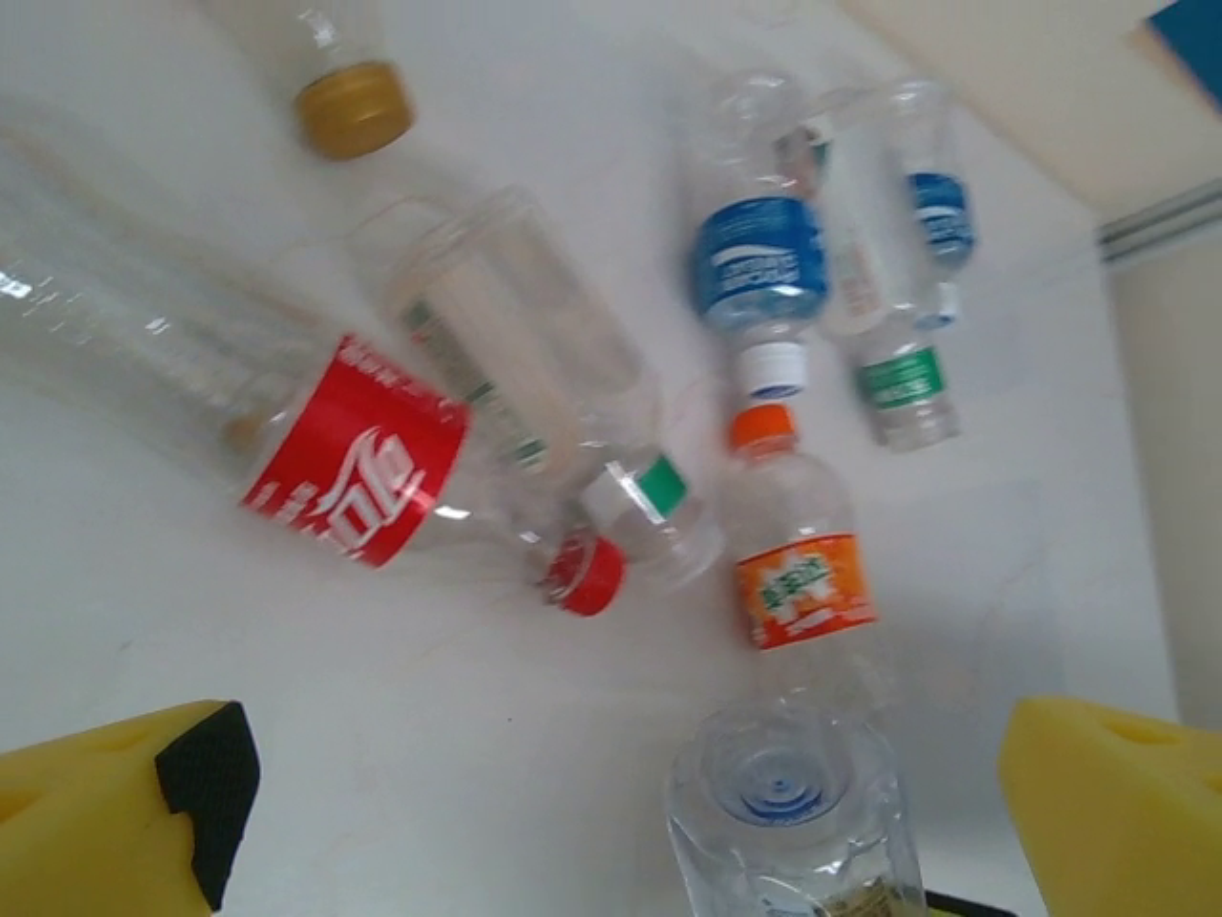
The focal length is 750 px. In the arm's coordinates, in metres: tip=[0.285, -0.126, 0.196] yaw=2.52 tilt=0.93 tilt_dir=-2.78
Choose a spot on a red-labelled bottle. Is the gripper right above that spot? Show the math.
Red-labelled bottle: at (354, 459)
Going straight down, the gripper lands at: (283, 702)
Gap right in the image ~ -0.001 m
Gap up in the image ~ 0.066 m
Image right, in the arm's axes = (cos(yaw), sin(yaw)) = (cos(2.52), sin(2.52)) = (-0.813, 0.582)
Image up, in the arm's axes = (-sin(yaw), cos(yaw)) = (-0.582, -0.813)
Move = gap right * image right + gap up * image up = -0.001 * (-0.813, 0.582) + 0.066 * (-0.582, -0.813) = (-0.038, -0.054) m
Goal = tip + move = (0.285, -0.126) + (-0.038, -0.054) = (0.247, -0.180) m
Distance to move = sqrt((-0.038)**2 + (-0.054)**2) = 0.066 m
Lined up (within 0.02 m)? 0.066 >= 0.02, so no
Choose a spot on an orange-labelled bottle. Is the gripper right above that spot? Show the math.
Orange-labelled bottle: at (802, 572)
Going straight down, the gripper lands at: (283, 702)
Gap right in the image ~ 0.200 m
Gap up in the image ~ 0.049 m
Image right, in the arm's axes = (cos(yaw), sin(yaw)) = (cos(2.52), sin(2.52)) = (-0.813, 0.582)
Image up, in the arm's axes = (-sin(yaw), cos(yaw)) = (-0.582, -0.813)
Move = gap right * image right + gap up * image up = 0.200 * (-0.813, 0.582) + 0.049 * (-0.582, -0.813) = (-0.191, 0.077) m
Goal = tip + move = (0.285, -0.126) + (-0.191, 0.077) = (0.094, -0.049) m
Distance to move = sqrt((-0.191)**2 + 0.077**2) = 0.206 m
Lined up (within 0.02 m)? 0.206 >= 0.02, so no
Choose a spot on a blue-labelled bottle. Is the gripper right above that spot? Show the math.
Blue-labelled bottle: at (760, 258)
Going straight down, the gripper lands at: (283, 702)
Gap right in the image ~ 0.177 m
Gap up in the image ~ 0.191 m
Image right, in the arm's axes = (cos(yaw), sin(yaw)) = (cos(2.52), sin(2.52)) = (-0.813, 0.582)
Image up, in the arm's axes = (-sin(yaw), cos(yaw)) = (-0.582, -0.813)
Move = gap right * image right + gap up * image up = 0.177 * (-0.813, 0.582) + 0.191 * (-0.582, -0.813) = (-0.255, -0.052) m
Goal = tip + move = (0.285, -0.126) + (-0.255, -0.052) = (0.030, -0.178) m
Distance to move = sqrt((-0.255)**2 + (-0.052)**2) = 0.260 m
Lined up (within 0.02 m)? 0.260 >= 0.02, so no
